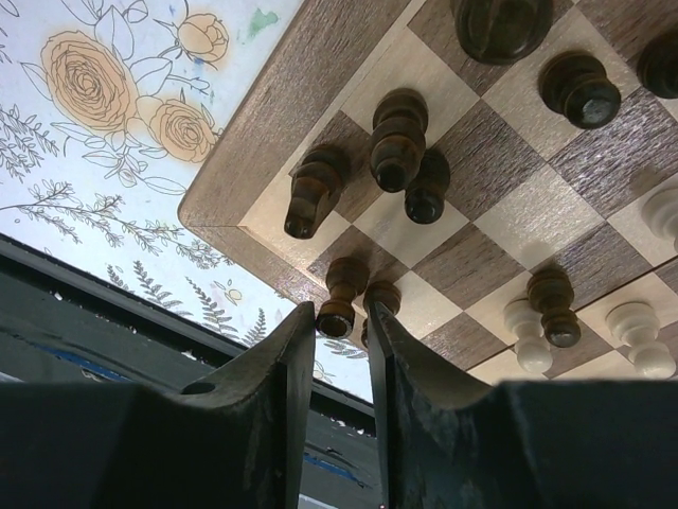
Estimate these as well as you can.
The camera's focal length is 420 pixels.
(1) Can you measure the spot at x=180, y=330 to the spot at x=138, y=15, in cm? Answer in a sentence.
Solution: As the crow flies, the spot at x=180, y=330 to the spot at x=138, y=15 is 17.1 cm.
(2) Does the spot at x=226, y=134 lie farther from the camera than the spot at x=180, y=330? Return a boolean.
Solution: false
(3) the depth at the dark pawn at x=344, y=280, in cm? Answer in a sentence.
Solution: The camera depth at the dark pawn at x=344, y=280 is 16.1 cm.
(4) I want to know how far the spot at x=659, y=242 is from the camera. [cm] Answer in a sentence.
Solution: The distance between the camera and the spot at x=659, y=242 comes out to 13.8 cm.
